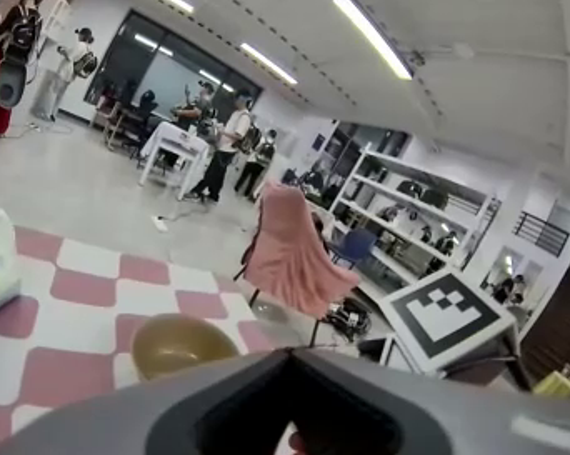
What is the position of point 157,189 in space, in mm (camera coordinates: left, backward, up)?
(1536, -2815, 467)

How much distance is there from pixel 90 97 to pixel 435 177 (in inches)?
229.89

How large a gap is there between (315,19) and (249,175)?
288.5 centimetres

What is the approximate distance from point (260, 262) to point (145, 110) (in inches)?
146.96

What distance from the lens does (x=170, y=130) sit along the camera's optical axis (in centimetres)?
256.7

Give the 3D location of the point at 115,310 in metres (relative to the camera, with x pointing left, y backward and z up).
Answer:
(0.212, -0.271, -0.104)

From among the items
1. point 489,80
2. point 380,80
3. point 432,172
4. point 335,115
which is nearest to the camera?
point 489,80

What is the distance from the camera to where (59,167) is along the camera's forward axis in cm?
188.1

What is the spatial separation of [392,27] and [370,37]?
47.2 cm

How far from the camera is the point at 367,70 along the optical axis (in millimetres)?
3264

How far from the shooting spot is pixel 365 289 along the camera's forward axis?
9.811 feet

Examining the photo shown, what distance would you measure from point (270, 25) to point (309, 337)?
4.203m

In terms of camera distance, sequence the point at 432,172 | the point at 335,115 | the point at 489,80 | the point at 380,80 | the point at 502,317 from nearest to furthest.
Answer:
the point at 502,317 → the point at 489,80 → the point at 432,172 → the point at 380,80 → the point at 335,115

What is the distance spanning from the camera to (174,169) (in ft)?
12.874

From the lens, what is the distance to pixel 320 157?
16.571ft

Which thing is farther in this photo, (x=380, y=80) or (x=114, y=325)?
(x=380, y=80)

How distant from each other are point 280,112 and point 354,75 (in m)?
1.684

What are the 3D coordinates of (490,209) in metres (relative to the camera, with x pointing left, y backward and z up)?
(-2.429, -2.480, 0.224)

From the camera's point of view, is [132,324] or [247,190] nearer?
[132,324]

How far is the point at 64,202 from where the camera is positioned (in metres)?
1.480

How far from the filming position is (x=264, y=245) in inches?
54.57

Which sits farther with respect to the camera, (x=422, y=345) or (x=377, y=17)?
(x=377, y=17)

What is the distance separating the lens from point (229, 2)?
2.931 m
